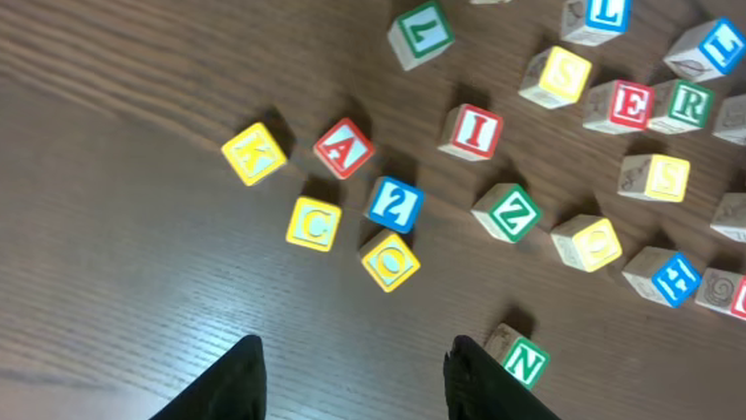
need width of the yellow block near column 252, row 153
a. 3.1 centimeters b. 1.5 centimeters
a
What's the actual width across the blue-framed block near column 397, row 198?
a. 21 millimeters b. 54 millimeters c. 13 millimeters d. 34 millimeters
d
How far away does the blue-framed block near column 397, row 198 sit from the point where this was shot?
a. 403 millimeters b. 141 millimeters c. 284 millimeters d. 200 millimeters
c
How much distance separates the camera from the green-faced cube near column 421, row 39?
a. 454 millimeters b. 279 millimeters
b
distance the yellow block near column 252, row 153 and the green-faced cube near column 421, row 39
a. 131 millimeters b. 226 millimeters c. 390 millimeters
a
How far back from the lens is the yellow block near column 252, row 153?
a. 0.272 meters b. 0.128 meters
a
